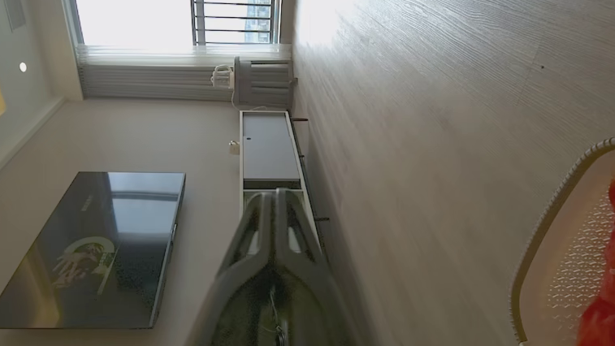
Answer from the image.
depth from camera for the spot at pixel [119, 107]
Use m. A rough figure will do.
3.63 m.
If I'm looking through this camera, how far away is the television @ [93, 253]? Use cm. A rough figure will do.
About 210 cm.
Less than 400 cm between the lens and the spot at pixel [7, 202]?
Yes
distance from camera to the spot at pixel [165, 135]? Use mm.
About 3203 mm from the camera.
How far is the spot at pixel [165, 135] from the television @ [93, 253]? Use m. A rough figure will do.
~1.33 m
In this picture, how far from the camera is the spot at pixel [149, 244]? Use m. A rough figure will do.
Approximately 2.16 m.
